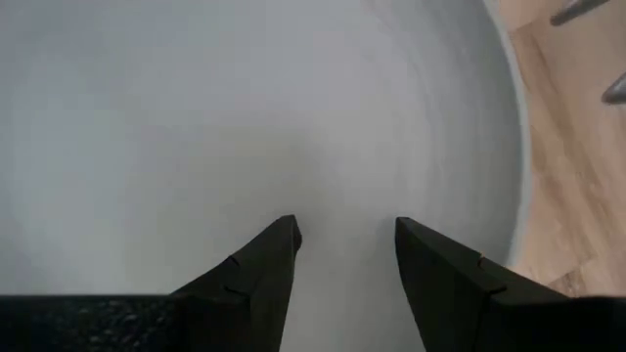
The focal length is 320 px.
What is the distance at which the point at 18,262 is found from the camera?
0.340ft

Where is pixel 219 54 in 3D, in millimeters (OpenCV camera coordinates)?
(-36, -45, 115)

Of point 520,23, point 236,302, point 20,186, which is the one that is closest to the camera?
point 236,302

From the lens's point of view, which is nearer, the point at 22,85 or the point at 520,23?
the point at 22,85

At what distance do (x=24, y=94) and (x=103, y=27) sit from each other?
1.35 inches

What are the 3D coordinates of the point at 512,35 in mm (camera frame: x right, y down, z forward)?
(92, -68, 149)

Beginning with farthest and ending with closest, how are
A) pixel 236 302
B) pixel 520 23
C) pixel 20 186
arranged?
pixel 520 23
pixel 20 186
pixel 236 302

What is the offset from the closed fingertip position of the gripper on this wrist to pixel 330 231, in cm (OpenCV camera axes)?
(-0.6, 0.1, 0.8)

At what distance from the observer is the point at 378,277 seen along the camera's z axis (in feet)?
0.379

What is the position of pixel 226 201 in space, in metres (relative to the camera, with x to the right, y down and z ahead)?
(-0.033, 0.009, 0.114)

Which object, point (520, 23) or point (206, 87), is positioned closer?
point (206, 87)

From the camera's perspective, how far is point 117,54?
11.2 centimetres

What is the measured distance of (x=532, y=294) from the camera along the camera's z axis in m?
0.058

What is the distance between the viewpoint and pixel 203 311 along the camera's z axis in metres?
0.040

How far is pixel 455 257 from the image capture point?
7.4 centimetres

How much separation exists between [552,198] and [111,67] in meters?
0.198

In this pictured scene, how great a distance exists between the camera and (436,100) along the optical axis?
115 millimetres

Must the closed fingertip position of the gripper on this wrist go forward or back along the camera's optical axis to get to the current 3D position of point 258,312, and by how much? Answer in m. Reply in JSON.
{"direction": "back", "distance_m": 0.046}

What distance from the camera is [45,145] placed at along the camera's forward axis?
10.6 centimetres

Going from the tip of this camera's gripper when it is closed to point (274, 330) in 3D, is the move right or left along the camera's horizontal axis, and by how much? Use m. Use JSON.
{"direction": "left", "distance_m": 0.021}

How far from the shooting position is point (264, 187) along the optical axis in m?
0.115

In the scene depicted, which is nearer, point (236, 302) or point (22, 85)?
point (236, 302)

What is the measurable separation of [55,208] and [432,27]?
0.470 ft

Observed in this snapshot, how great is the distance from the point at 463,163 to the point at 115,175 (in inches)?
4.84

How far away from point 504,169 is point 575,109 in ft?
0.267

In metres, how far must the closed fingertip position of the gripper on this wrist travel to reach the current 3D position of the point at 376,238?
0.014

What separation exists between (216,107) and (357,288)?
84 millimetres
